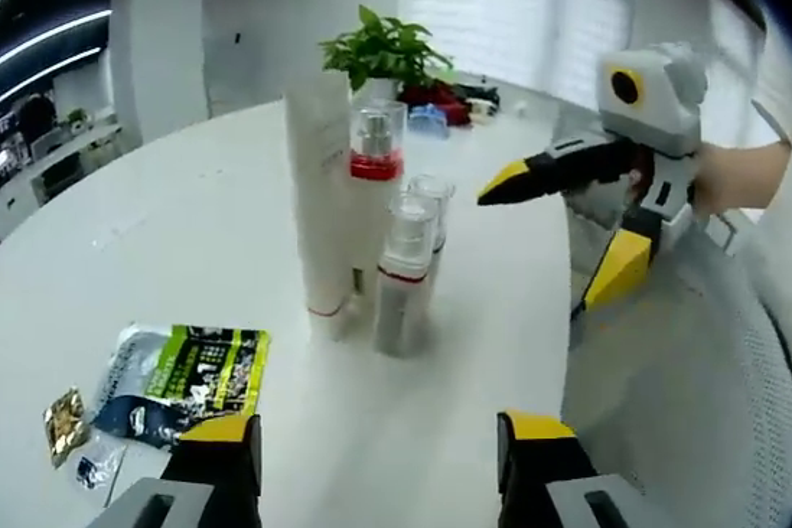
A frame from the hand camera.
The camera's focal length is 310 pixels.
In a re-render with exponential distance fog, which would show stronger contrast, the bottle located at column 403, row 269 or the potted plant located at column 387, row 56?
the bottle
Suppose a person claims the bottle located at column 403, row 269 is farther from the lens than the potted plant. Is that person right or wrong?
wrong
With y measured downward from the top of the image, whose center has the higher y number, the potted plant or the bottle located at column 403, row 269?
the bottle
